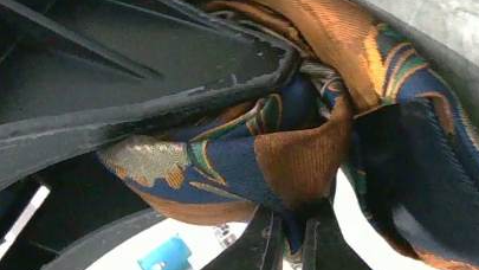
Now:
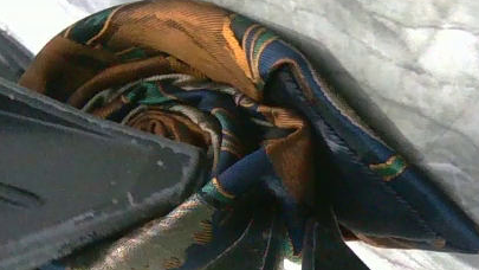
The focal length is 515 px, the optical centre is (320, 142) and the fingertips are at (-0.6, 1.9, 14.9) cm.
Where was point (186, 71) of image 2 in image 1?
[302, 47]
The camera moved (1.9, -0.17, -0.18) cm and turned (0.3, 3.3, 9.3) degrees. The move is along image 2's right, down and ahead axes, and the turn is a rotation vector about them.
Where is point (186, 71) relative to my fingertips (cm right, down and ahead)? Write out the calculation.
In image 1: (302, 47)
Lens distortion: small
Without the rotation = (302, 47) rotated by (-0.3, -3.3, -9.3) degrees = (257, 56)
Disparity in x = 257 - 186 = 71 px
Pixels from centre = 257 - 320 = -63 px
Depth = (focal length * move right - pixels from centre * move ahead) / disparity = (515 * 1.9 - (-63) * (-0.18)) / 71 = (978.5 - 11.34) / 71 = 967.16 / 71 = 13.6 cm
Right of the camera = (x - centre x) * depth / focal length = (186 - 320) * 13.6 / 515 = -3.5 cm
Down from the camera = (y - centre y) * depth / focal length = (71 - 142) * 13.6 / 515 = -1.9 cm
Offset = (right, down, depth) - fingertips = (-3.5, -1.9, 13.6) - (-0.6, 1.9, 14.9) = (-2.9, -3.8, -1.3) cm
Between the fingers? no
